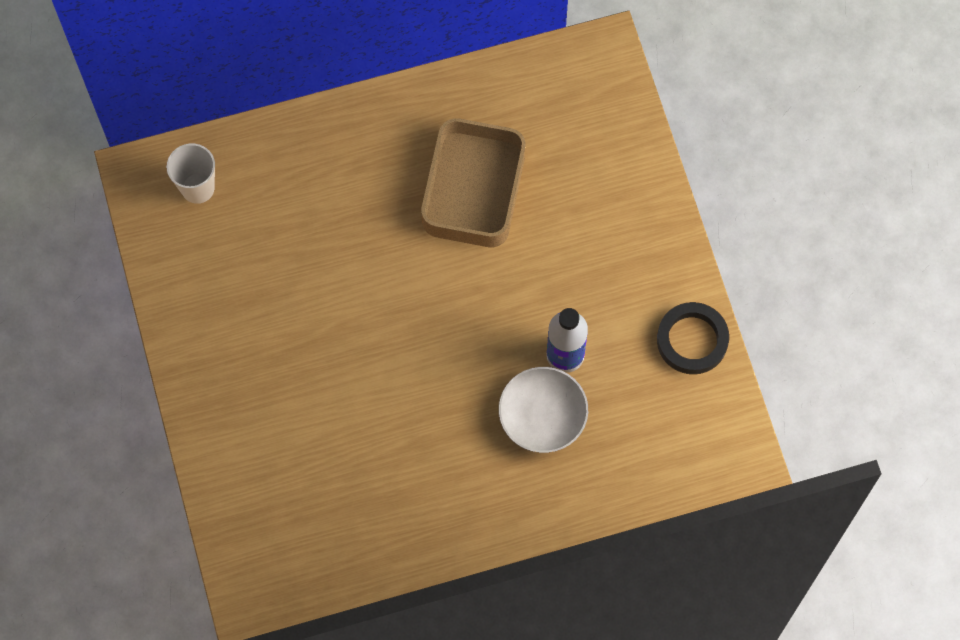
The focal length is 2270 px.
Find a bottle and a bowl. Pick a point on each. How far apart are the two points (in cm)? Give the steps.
Bottle: pixel (566, 340), depth ≈ 336.5 cm
Bowl: pixel (543, 409), depth ≈ 346.9 cm
Difference in the image plane ≈ 11.1 cm
Depth difference = 346.9 - 336.5 = 10.4 cm
Total distance = √(difference in the image plane² + depth difference²) = √(11.1² + 10.4²) = 15.2 cm
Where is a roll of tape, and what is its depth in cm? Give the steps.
Pixel: (701, 314)
Opposite edges: (657, 338), (728, 338)
Size in pixels = 728 - 657 = 71 px
True size ≈ 10.9 cm
Distance = focal length · true size / size in pixels = 2270 · 10.9 / 71 = 348.5 cm
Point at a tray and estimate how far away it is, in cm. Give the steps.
Pixel: (473, 182)
Opposite edges: (460, 241), (485, 124)
Size in pixels = √((485 - 460)² + (241 - 124)²) = 120 px
True size ≈ 19.8 cm
Distance = focal length · true size / size in pixels = 2270 · 19.8 / 120 = 374.6 cm
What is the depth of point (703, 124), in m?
4.47
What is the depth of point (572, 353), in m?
3.40
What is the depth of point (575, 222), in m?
3.57
